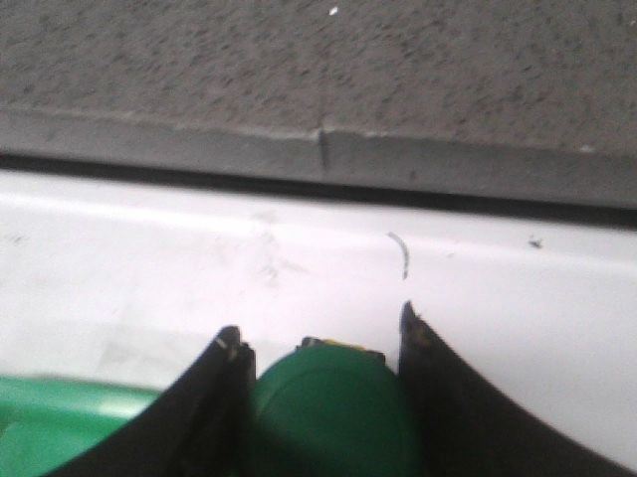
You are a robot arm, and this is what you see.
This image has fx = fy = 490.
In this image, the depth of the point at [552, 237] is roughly 0.262 metres.
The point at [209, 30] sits 0.202 metres from the camera.
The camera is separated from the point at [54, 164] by 0.293 metres.
